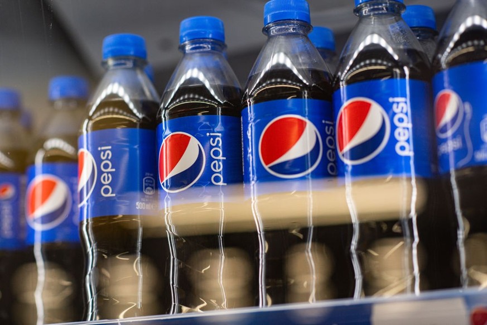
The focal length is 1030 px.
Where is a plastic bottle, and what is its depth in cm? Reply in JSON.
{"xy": [204, 175], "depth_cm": 72.5}
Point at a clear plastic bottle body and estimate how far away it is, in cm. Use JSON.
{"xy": [298, 237], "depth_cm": 72.5}
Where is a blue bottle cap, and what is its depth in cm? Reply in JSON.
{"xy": [201, 29], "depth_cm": 78.5}
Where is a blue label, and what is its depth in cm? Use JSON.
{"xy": [384, 128], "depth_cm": 67.0}
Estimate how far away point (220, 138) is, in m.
0.732
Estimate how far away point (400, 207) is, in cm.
68.5
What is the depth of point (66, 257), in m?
0.843
